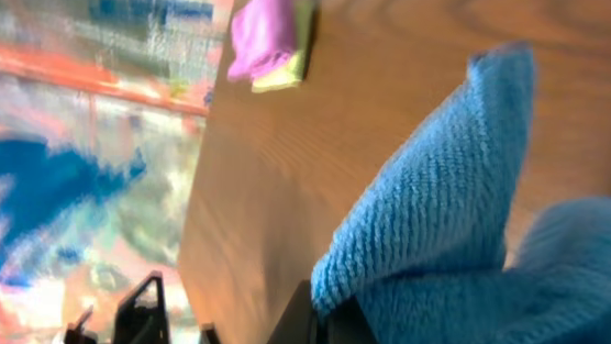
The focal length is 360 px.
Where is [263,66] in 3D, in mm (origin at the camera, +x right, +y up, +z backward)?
(-68, 172, -587)

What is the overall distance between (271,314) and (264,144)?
28.9cm

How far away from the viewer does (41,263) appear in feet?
3.741

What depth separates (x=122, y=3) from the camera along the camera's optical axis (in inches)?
39.81

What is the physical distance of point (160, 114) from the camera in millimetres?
1163

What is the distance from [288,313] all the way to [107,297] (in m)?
1.447

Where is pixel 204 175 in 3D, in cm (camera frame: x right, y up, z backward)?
(-25.6, -0.9, -92.4)

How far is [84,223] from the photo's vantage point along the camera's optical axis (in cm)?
116.0

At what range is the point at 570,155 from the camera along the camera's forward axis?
238mm

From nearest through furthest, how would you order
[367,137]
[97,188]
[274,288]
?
[367,137]
[274,288]
[97,188]

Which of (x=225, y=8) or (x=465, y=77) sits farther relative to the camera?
(x=225, y=8)

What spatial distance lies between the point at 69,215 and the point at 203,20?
29.16 inches

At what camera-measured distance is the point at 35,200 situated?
1.077 metres

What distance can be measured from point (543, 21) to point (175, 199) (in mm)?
1216

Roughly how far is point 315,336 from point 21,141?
1.242m

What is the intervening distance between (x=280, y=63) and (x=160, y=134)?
760 millimetres

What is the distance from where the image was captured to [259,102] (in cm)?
69.0

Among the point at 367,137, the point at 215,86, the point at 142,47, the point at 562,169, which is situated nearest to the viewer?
the point at 562,169

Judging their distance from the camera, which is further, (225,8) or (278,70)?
(225,8)

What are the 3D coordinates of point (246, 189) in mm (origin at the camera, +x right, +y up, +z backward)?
(-112, -34, -690)

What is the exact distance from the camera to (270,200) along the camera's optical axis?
0.602 meters

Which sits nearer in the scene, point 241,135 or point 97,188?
point 241,135

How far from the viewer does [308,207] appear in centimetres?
50.5
